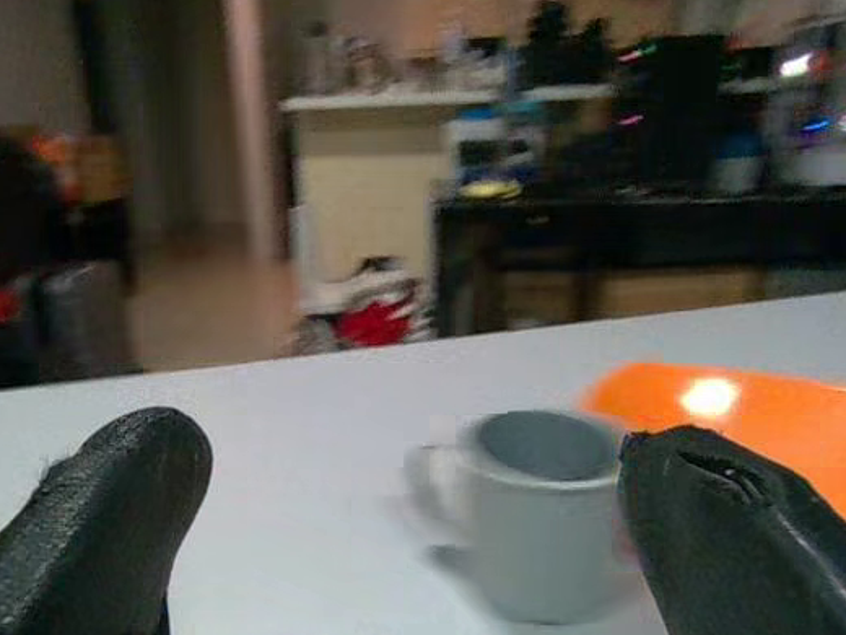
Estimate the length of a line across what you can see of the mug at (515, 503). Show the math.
Physical size ≈ 10.6 cm
Edge pixels: (510, 412), (523, 622)
Size in the image = √((523 − 510)² + (622 − 412)²) = 210 px
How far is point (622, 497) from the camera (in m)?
0.10
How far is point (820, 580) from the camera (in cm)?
6.3
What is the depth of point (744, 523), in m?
0.07
